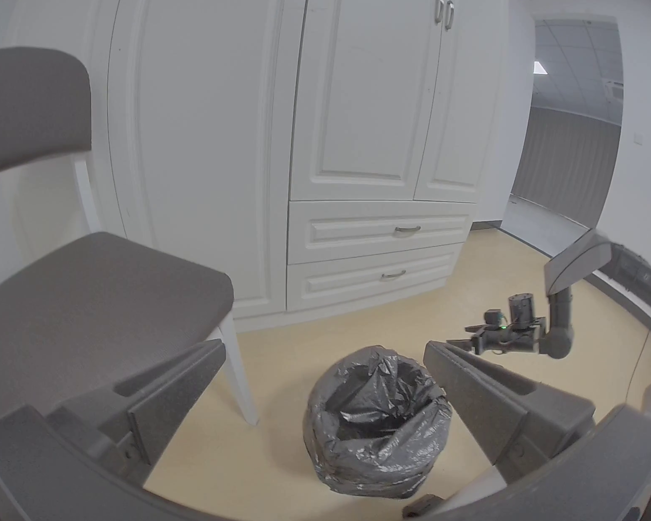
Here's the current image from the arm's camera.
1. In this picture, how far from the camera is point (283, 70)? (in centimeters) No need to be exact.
34 centimeters
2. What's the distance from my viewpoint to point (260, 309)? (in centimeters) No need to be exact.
66 centimeters
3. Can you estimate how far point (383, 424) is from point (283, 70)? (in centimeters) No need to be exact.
73 centimeters
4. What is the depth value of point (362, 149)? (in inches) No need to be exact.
20 inches
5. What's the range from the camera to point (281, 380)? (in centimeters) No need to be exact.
58 centimeters
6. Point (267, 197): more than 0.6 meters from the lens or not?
no
